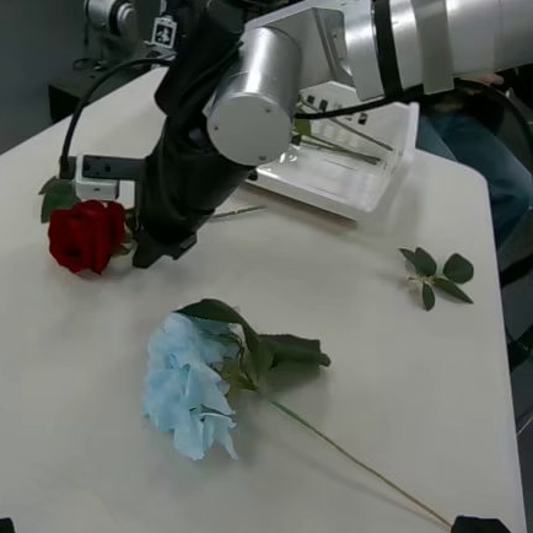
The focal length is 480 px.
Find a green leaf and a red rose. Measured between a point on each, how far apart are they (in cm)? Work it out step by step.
Green leaf: at (456, 267), depth ~ 68.5 cm
Red rose: at (85, 235), depth ~ 50.5 cm
Difference in the image plane ~ 47.3 cm
Depth difference = 68.5 - 50.5 = 18.0 cm
Straight-line distance = sqrt(difference in the image plane**2 + depth difference**2) = sqrt(47.3**2 + 18.0**2) = 50.6 cm
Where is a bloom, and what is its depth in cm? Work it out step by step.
Pixel: (183, 385)
Edges: (189, 456), (192, 318)
Size in pixels = sqrt((192 - 189)**2 + (456 - 318)**2) = 138 px
Real size ~ 11.2 cm
Depth = focal length * real size / size in pixels = 480 * 11.2 / 138 = 39.0 cm
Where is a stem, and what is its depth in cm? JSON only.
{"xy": [275, 404], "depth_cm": 46.3}
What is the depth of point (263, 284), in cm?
58.9
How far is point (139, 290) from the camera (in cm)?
54.2
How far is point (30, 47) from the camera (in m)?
2.988
